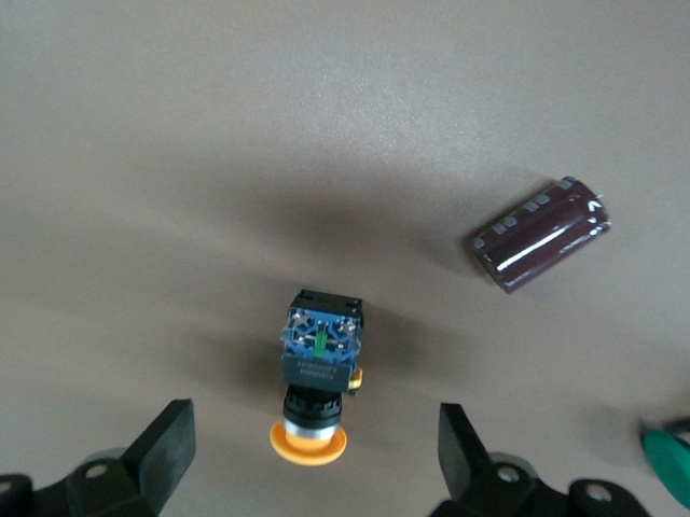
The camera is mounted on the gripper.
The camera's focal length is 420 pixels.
For alignment with the dark maroon cylinder, is a rightward move of the end effector required? (Y/N) -> Y
For alignment with the green-capped button at (667,455), is a rightward move of the end effector required? (Y/N) -> Y
Euclidean distance, fingertips → the yellow button at (316,390)? Reply in plain English. -> roughly 3.5 centimetres
How far past the fingertips, in the pointing direction, is the dark maroon cylinder? Reply in plain English. -> About 1.9 centimetres.
